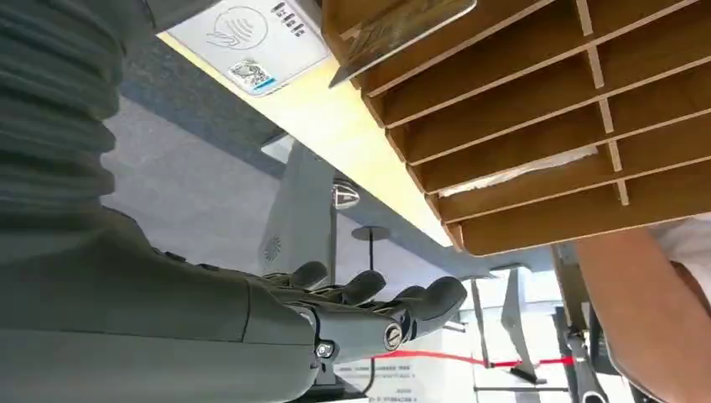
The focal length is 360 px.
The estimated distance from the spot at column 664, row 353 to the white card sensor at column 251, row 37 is 0.645 m.
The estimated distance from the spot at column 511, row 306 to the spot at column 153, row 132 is 3.139 m.
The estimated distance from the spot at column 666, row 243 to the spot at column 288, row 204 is 1.130 m.
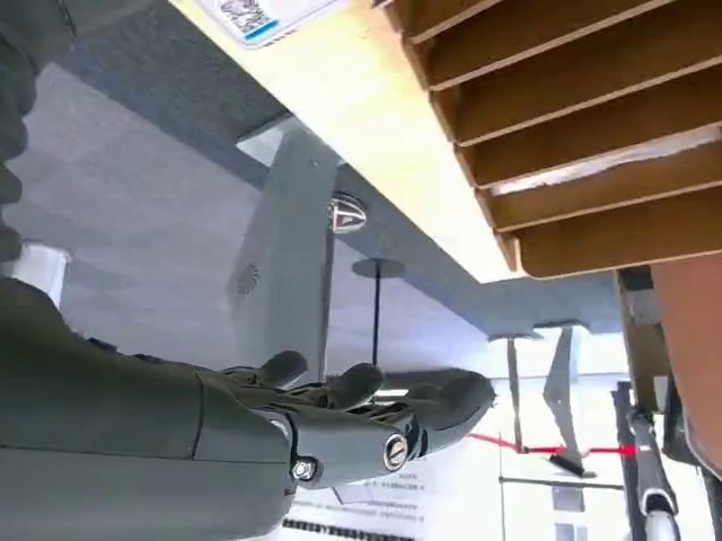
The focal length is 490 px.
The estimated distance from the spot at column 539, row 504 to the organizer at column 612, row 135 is 5.792 m.
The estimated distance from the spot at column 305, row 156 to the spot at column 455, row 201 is 1.176 m.
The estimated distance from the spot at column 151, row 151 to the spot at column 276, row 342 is 0.958 m.
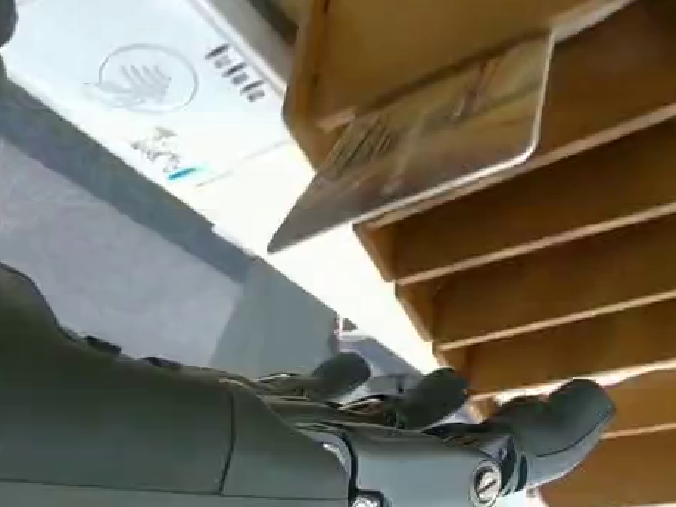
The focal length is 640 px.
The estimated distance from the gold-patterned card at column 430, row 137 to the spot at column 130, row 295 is 2.136 m.
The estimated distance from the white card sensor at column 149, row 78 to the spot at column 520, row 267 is 0.134 m.
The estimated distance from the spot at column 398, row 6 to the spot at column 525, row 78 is 0.064 m.
